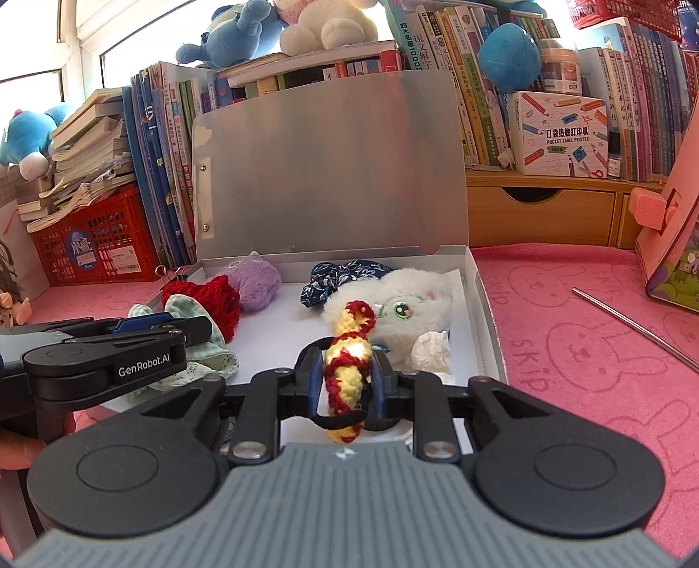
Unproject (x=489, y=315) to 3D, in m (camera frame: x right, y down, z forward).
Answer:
(0.093, 0.024, 0.196)

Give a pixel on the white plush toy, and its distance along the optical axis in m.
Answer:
[406, 306], 0.205 m

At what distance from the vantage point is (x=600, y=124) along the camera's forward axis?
25.1cm

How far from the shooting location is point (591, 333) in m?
0.203

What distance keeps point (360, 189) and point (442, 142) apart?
95 millimetres

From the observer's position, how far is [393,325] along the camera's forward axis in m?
0.198

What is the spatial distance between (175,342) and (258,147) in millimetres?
260

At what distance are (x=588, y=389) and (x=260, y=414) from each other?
20.4 centimetres

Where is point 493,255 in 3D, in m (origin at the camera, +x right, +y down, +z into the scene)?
(0.162, -0.024, 0.333)

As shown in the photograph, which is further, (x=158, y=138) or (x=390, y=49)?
(x=158, y=138)

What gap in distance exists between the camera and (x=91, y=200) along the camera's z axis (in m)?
0.290

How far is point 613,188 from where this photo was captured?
0.272 metres

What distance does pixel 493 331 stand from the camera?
18.0 cm

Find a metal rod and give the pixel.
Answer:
(634, 323)

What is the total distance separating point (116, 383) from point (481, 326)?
0.219m

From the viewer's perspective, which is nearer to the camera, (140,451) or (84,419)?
(140,451)

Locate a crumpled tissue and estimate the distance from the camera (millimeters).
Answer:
[430,348], 177 millimeters

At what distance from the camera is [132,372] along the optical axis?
0.398ft

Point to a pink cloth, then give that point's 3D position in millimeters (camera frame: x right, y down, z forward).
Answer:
(590, 350), at (183, 54, 189)

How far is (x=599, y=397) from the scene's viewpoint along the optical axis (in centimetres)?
15.2

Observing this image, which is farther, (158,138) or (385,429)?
(158,138)
